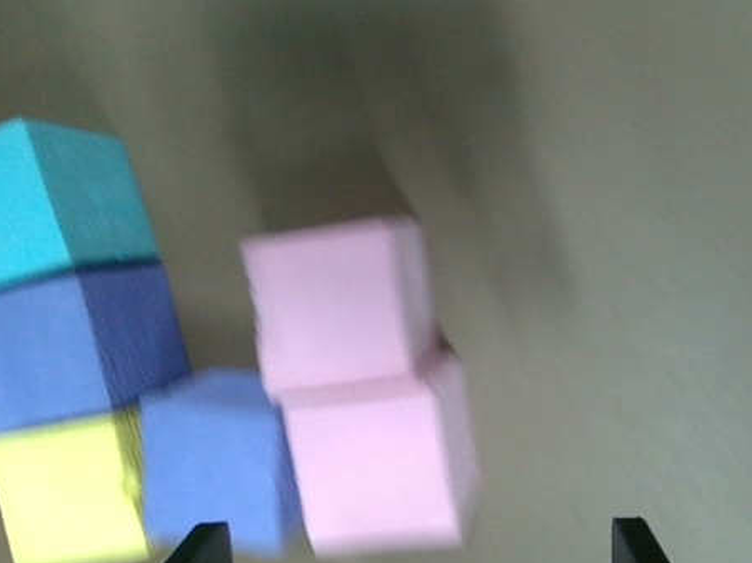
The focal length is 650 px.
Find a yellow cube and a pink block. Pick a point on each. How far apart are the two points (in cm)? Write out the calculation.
Yellow cube: pixel (67, 478), depth ≈ 26.8 cm
Pink block: pixel (340, 292), depth ≈ 24.1 cm
Offset across the image ≈ 14.4 cm
Depth offset = 26.8 − 24.1 = 2.7 cm
Total distance = √(offset across the image² + depth offset²) = √(14.4² + 2.7²) = 14.7 cm
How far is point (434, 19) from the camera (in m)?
0.291
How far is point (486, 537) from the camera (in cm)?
31.2
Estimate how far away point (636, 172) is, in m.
0.287
